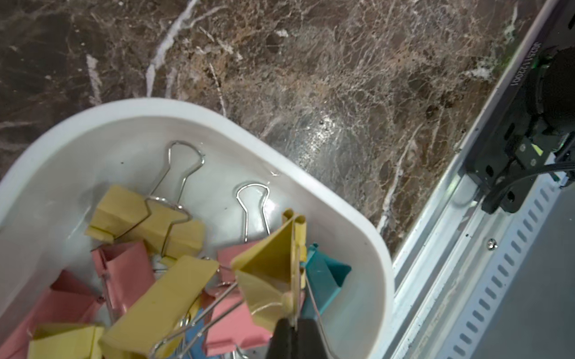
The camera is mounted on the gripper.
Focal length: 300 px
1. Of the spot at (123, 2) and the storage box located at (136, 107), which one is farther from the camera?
the spot at (123, 2)
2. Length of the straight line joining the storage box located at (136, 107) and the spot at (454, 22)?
approx. 22.2 cm
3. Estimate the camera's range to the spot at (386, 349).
approx. 23.6 cm
